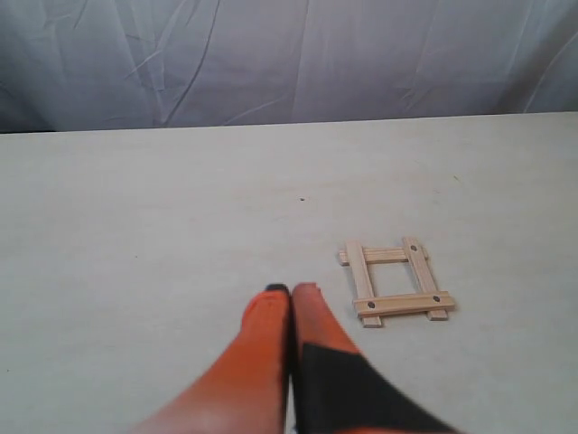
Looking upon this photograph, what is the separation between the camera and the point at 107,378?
1.250 ft

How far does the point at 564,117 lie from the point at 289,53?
2.008ft

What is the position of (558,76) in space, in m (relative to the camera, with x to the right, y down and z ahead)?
(0.610, -0.271, 1.011)

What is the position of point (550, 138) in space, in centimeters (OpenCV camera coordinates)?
(50.6, -11.2, 86.4)

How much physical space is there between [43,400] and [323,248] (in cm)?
31.5

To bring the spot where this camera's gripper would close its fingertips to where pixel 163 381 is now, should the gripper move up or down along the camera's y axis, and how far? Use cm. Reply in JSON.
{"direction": "down", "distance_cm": 12.7}

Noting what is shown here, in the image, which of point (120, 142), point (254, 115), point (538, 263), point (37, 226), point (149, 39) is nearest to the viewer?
point (37, 226)

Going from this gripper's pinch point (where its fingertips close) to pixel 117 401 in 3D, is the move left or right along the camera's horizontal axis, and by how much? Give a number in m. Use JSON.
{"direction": "left", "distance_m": 0.140}

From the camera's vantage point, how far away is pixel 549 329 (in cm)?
49.0

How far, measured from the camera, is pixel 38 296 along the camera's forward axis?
0.432 metres

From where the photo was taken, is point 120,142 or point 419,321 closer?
point 419,321

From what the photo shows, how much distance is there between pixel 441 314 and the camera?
1.574ft

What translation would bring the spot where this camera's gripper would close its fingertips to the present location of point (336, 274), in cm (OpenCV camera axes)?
(5.4, 5.7, 38.8)

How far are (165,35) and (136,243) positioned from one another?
0.393m

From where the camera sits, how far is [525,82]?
100.1 cm

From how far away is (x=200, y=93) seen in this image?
816 mm

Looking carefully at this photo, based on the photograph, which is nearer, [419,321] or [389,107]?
[419,321]

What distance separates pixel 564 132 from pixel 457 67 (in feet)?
0.811

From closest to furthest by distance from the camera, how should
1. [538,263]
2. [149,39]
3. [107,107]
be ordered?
[538,263] < [149,39] < [107,107]

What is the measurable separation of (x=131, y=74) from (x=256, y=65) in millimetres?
216

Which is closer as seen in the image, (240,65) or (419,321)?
(419,321)

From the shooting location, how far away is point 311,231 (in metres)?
0.557

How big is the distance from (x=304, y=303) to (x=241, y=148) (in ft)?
1.946

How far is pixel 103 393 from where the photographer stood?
371 millimetres

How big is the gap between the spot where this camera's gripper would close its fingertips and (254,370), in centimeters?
4.4

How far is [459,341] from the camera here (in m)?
0.461

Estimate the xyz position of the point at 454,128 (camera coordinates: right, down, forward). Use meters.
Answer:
(0.314, -0.128, 0.840)
